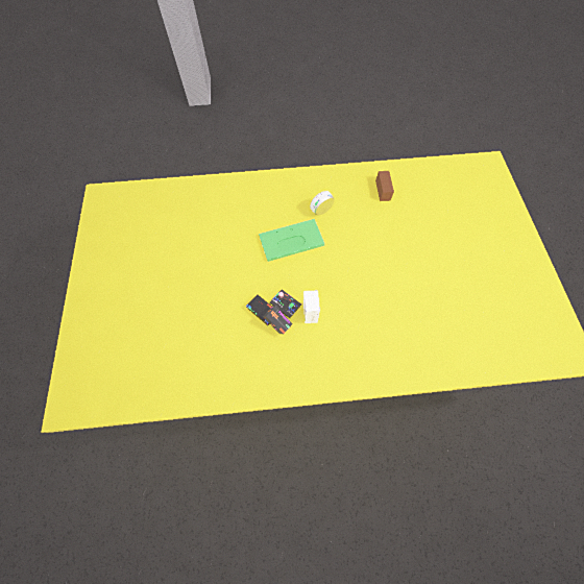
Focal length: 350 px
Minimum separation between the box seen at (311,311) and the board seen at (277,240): 0.186 m
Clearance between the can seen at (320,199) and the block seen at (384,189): 0.175 m
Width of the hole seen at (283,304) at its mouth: 0.030 m
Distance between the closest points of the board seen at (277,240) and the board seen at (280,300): 0.114 m
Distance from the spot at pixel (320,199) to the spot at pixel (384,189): 0.243 m
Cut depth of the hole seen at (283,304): 0.005 m
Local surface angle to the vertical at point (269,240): 90 deg
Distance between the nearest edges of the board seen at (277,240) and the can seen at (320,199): 0.015 m
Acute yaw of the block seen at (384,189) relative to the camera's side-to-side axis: 86 deg
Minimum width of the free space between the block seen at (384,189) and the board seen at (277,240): 0.257 m
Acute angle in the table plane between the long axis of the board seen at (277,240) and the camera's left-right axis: 18 deg
